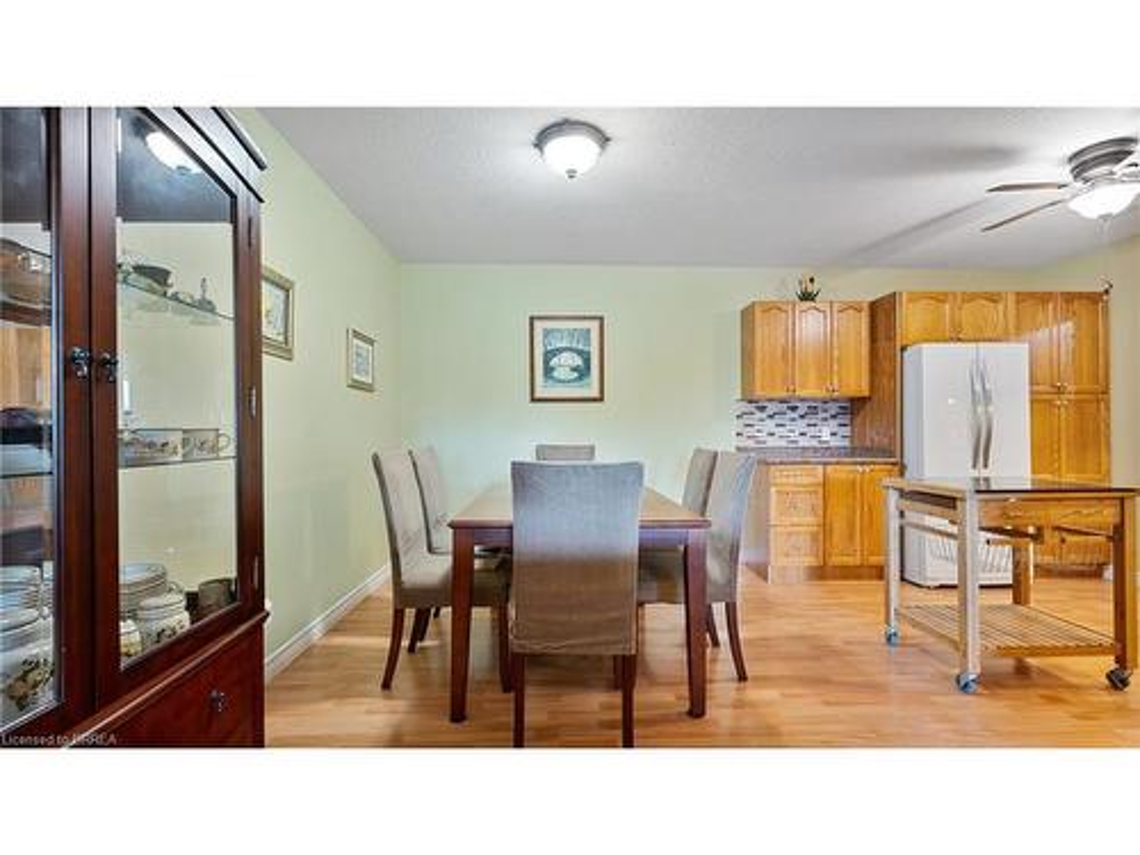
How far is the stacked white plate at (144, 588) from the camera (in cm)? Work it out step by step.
Edges: (131, 562), (131, 616)
Real span ≈ 10.2 cm
Span in the image = 616 − 562 = 54 px
Focal length ≈ 540 px
Depth = focal length × real span ÷ span in the image = 540 × 10.2 ÷ 54 = 102.0 cm
